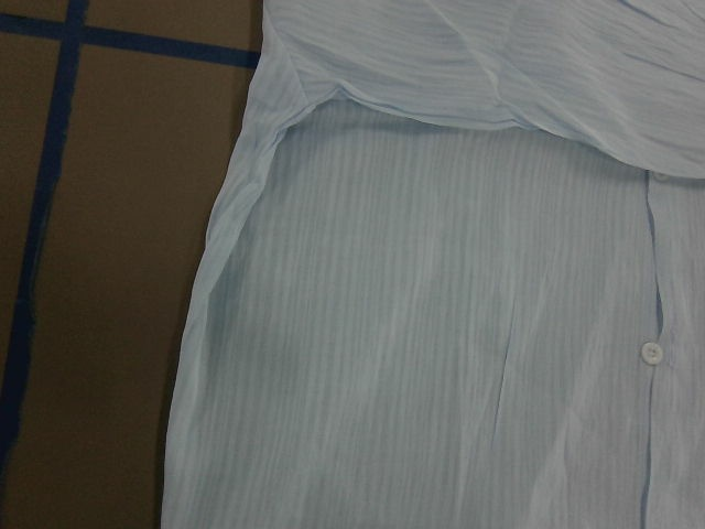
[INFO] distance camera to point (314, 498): 23.8 cm.
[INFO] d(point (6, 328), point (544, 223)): 27.4 cm.
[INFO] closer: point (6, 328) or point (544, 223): Point (6, 328).
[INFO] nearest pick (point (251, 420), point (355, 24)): Point (251, 420).
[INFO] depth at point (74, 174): 24.2 cm.
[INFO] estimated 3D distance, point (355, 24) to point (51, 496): 27.5 cm.
